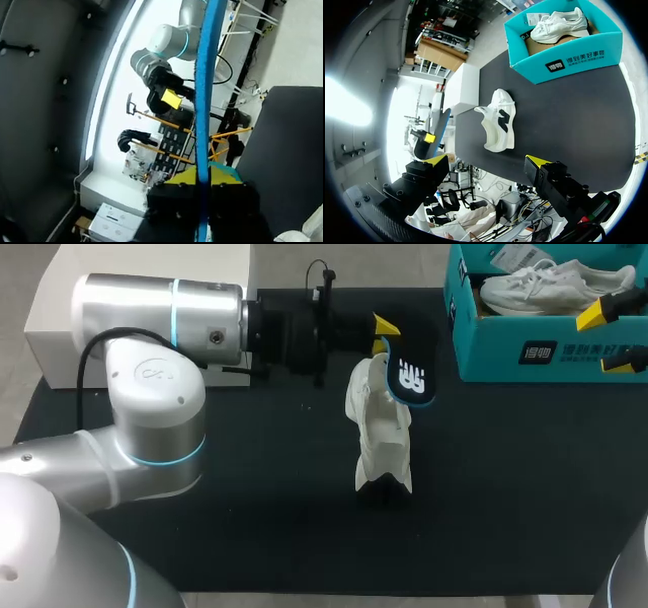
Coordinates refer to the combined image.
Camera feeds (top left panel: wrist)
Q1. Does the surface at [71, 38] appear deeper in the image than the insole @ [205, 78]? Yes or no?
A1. Yes.

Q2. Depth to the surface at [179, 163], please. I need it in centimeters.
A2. Roughly 298.1 centimeters from the viewpoint.

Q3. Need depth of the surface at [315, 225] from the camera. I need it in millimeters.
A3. 137 millimeters, roughly.

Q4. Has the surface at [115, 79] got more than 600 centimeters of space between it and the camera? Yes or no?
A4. No.

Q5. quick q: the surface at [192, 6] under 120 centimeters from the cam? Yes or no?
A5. Yes.

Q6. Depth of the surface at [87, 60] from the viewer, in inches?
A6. 109.2 inches or so.

